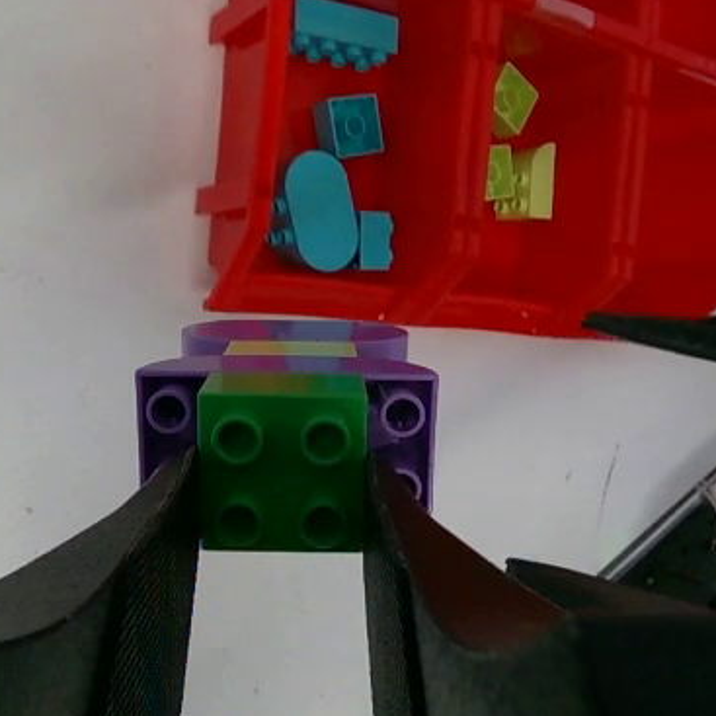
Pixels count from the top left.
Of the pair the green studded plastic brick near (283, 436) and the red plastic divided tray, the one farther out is the red plastic divided tray.
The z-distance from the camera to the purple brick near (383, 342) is 19.3 centimetres.
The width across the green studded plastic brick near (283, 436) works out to 3.0 centimetres.
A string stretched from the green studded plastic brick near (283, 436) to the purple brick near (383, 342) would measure 6.2 centimetres.
